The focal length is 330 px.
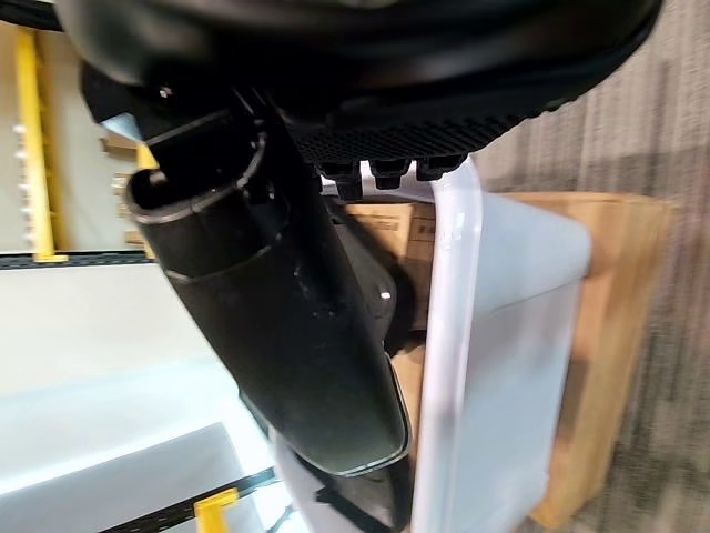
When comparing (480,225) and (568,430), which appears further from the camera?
(568,430)

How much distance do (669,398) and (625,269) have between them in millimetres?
280

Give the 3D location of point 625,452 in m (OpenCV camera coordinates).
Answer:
(0.478, 0.311, 0.586)

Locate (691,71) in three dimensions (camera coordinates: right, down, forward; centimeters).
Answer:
(50.2, -30.3, 48.5)

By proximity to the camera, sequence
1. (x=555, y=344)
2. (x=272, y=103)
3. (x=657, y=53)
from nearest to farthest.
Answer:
(x=272, y=103), (x=555, y=344), (x=657, y=53)

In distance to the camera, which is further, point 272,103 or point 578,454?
point 578,454

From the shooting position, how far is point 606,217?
438 millimetres

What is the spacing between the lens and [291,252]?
0.062 m

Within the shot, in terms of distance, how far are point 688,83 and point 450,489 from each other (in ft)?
2.167

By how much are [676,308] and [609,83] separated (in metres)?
0.393

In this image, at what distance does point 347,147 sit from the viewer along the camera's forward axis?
0.074 m

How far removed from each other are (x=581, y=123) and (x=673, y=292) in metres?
0.333

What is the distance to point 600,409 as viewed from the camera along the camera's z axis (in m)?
0.464

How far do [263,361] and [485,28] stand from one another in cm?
6.7

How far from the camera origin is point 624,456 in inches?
23.11

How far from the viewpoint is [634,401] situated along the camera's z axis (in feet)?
1.823

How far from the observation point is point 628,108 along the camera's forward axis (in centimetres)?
55.9

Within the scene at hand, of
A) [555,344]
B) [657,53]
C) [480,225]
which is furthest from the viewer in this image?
[657,53]

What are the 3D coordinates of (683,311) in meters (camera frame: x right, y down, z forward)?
(0.509, 0.055, 0.512)

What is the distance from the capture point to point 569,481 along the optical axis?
1.513 ft

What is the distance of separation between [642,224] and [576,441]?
299 millimetres

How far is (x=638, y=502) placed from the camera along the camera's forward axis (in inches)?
22.60

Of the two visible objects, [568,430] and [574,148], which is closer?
[568,430]
